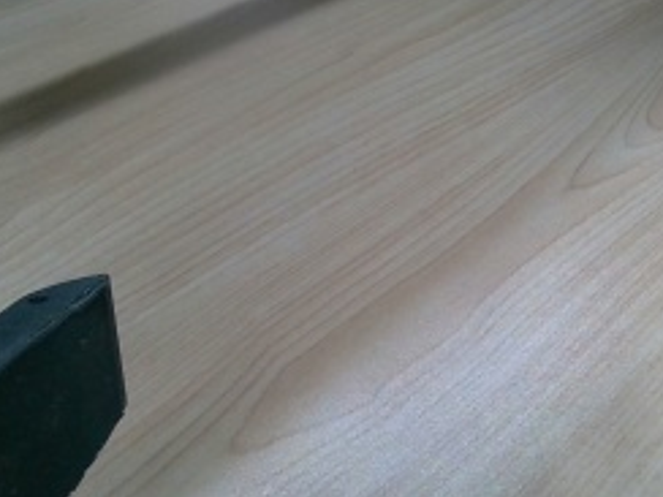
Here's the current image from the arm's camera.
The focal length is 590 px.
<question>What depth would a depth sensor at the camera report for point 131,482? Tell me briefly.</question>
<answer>I'd estimate 5.1 inches.</answer>
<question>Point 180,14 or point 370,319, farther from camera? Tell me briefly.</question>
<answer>Point 180,14 is deeper.</answer>
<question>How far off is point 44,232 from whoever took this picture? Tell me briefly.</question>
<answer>That's 7.8 inches.</answer>
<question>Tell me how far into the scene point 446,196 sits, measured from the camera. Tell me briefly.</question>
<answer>The depth is 7.4 inches.</answer>
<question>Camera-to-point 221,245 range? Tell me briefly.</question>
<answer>Estimated at 7.2 inches.</answer>
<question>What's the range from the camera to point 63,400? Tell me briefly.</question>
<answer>3.1 inches, roughly.</answer>
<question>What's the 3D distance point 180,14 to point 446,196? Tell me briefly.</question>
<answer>My estimate is 8.4 inches.</answer>
